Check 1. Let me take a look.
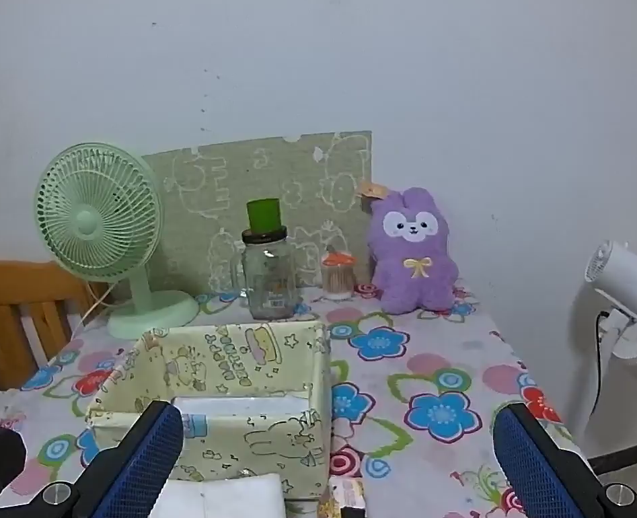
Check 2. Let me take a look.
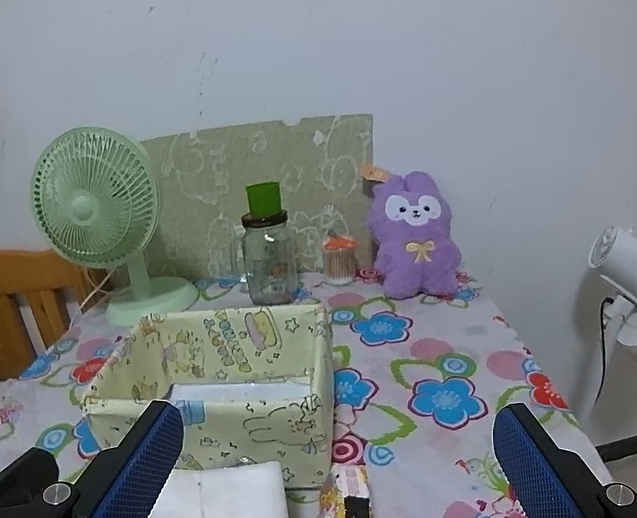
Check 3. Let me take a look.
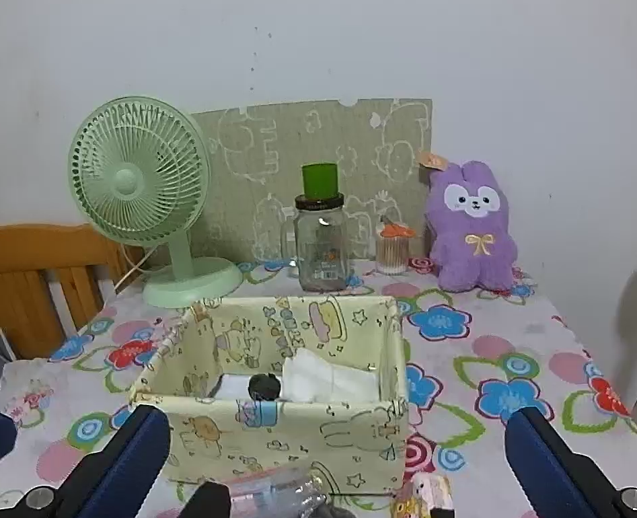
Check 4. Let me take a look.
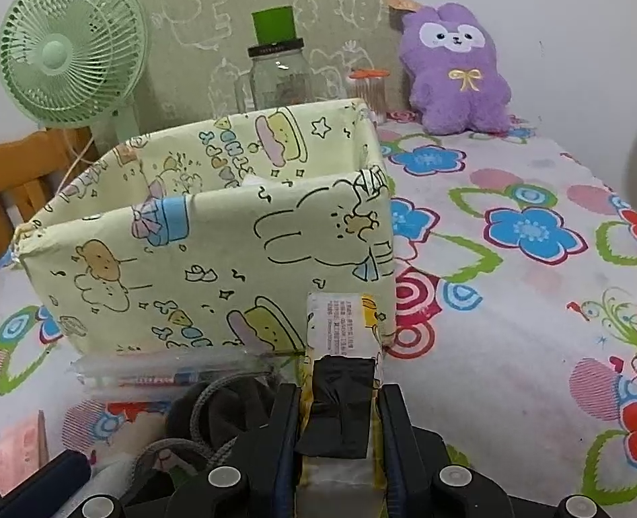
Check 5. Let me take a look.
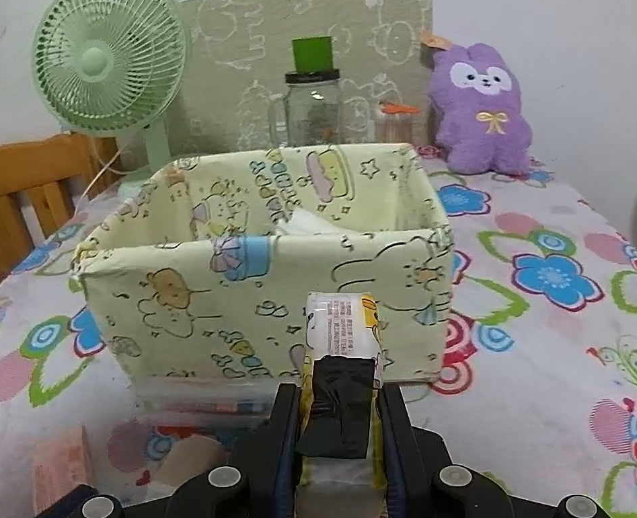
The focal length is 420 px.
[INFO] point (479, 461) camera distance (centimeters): 17.5
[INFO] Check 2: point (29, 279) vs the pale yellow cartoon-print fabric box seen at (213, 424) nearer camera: pale yellow cartoon-print fabric box seen at (213, 424)
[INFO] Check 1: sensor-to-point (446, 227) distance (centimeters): 68.7
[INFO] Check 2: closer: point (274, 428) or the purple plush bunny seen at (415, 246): point (274, 428)
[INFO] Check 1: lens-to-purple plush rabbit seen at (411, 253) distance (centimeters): 63.9
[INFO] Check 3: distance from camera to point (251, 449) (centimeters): 26.3
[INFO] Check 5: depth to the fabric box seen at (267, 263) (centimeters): 18.5
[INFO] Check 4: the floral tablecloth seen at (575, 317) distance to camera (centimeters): 20.4
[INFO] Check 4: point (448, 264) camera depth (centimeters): 26.5
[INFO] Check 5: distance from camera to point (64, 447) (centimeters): 19.0
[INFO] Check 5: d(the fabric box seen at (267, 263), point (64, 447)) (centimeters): 16.4
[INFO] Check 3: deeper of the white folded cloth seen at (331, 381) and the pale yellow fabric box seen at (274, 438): white folded cloth
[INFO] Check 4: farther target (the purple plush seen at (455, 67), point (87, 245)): purple plush seen at (455, 67)
